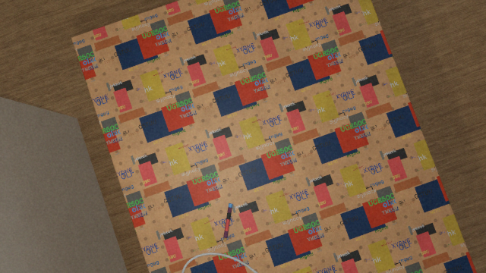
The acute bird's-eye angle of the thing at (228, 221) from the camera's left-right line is 81°.
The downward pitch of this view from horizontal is 86°.
